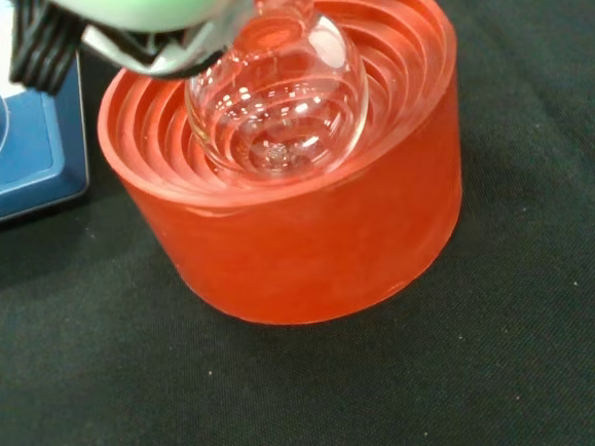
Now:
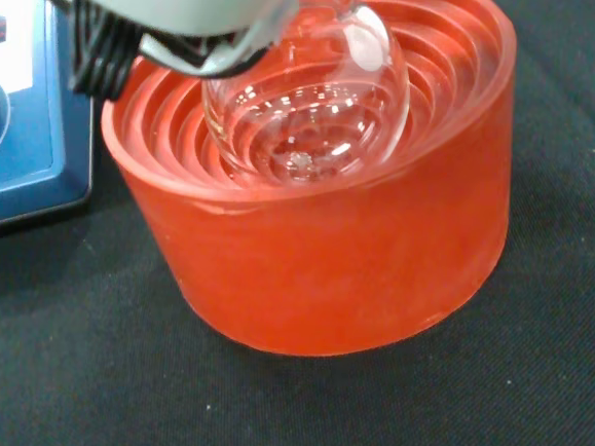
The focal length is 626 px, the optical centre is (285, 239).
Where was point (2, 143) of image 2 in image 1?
[4, 147]
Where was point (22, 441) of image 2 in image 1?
[52, 411]
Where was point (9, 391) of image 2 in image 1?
[36, 368]
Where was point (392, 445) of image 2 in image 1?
[364, 395]
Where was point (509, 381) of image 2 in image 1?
[460, 337]
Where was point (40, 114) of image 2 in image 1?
[36, 116]
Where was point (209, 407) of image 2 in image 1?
[210, 373]
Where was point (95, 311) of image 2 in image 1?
[103, 294]
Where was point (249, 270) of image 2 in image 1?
[236, 259]
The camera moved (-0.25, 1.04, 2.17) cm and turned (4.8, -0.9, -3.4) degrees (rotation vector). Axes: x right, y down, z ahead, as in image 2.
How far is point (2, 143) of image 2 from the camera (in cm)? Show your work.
Same point in image 1: (4, 147)
Lens distortion: small
Without the rotation = (4, 147) rotated by (-4.8, 0.9, 3.4) degrees = (23, 185)
Parallax in y = 185 - 143 = 42 px
Pixels from centre = 185 - 239 = -54 px
Depth = (focal length × move down - pixels from centre × move ahead) / parallax = (626 × 1.04 - (-54) × 2.17) / 42 = (651.04 - (-117.18)) / 42 = 768.22 / 42 = 18.3 cm
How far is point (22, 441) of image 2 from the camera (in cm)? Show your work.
Same point in image 1: (52, 411)
Lens distortion: small
Without the rotation = (52, 411) rotated by (-4.8, 0.9, 3.4) degrees = (46, 453)
Parallax in x = 46 - 22 = 24 px
Pixels from centre = 46 - 285 = -239 px
Depth = (focal length × move right - pixels from centre × move ahead) / parallax = (626 × (-0.25) - (-239) × 2.17) / 24 = (-156.5 - (-518.63)) / 24 = 362.13 / 24 = 15.1 cm
